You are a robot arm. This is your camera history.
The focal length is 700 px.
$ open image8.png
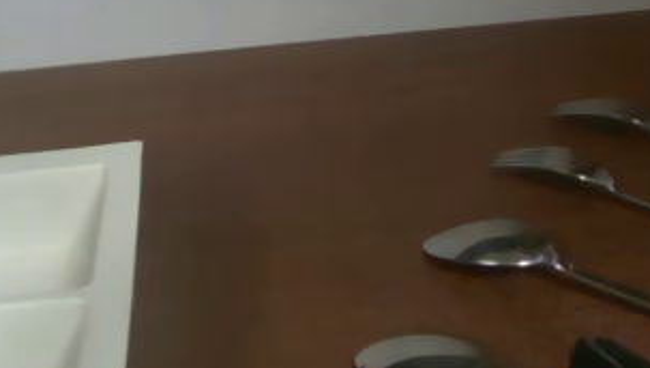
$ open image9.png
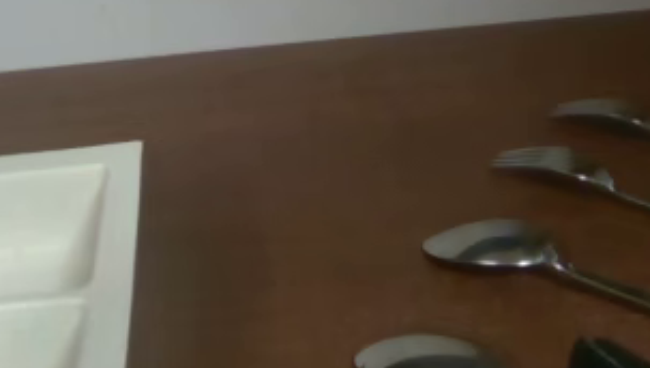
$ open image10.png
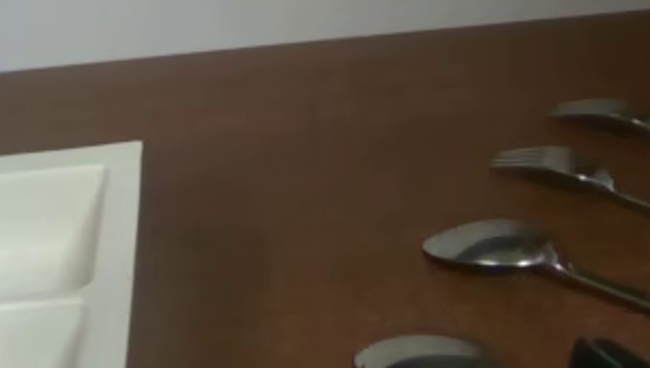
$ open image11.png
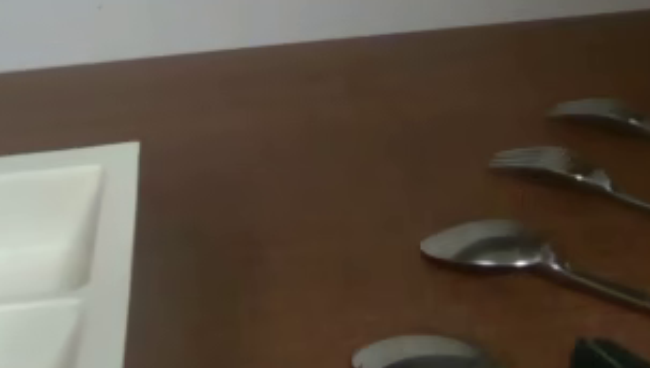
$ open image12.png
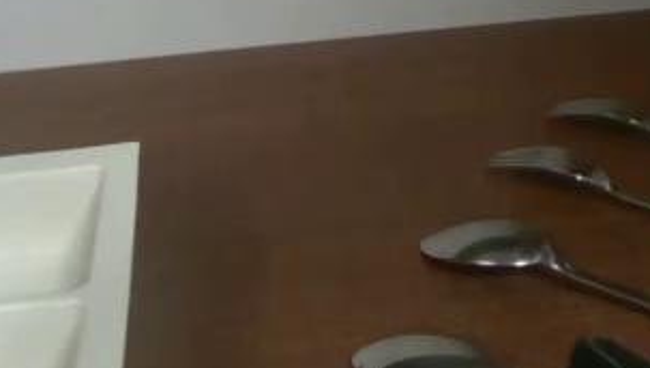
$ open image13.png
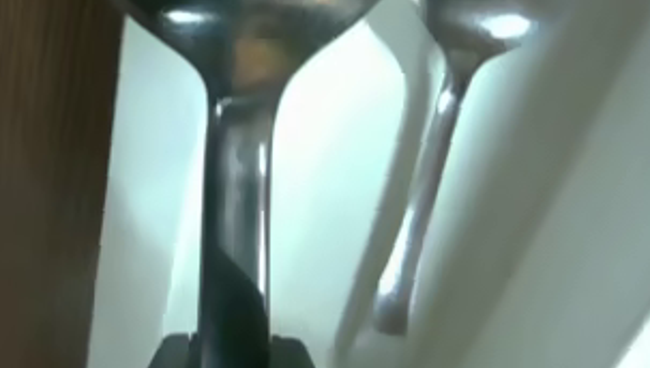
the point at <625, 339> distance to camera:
164 millimetres
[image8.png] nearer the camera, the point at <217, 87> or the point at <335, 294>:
the point at <335, 294>
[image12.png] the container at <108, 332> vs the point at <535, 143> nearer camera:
the container at <108, 332>
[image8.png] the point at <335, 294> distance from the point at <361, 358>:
44 millimetres
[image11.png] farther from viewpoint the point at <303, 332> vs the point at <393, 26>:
the point at <393, 26>
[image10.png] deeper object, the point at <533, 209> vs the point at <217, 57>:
the point at <217, 57>
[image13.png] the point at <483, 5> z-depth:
158 millimetres
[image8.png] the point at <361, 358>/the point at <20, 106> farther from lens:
the point at <20, 106>
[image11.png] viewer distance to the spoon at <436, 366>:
329 millimetres
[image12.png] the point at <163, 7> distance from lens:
577 millimetres
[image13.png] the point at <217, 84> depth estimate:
82 millimetres
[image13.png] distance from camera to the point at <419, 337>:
227 millimetres
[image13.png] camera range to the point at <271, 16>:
78 millimetres
